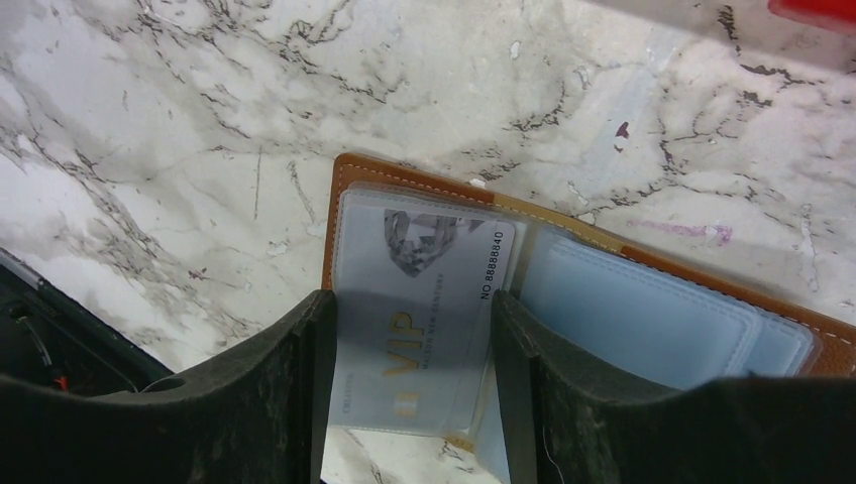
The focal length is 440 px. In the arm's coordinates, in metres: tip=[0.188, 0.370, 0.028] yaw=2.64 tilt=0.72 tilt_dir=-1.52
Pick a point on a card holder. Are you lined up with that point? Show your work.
Card holder: at (347, 176)
Where the gripper would land if it went straight down: (418, 297)
Gap right in the image ≈ -0.033 m
Gap up in the image ≈ 0.039 m
Image right, in the arm's axes = (cos(yaw), sin(yaw)) = (cos(2.64), sin(2.64)) = (-0.877, 0.481)
Image up, in the arm's axes = (-sin(yaw), cos(yaw)) = (-0.481, -0.877)
Move = gap right · image right + gap up · image up = -0.033 · (-0.877, 0.481) + 0.039 · (-0.481, -0.877) = (0.010, -0.050) m
Target = tip + move = (0.188, 0.370) + (0.010, -0.050) = (0.198, 0.320) m
Length of the move = √(0.010² + (-0.050)²) = 0.051 m
Lined up (within 0.02 m)? 0.051 ≥ 0.02, so no
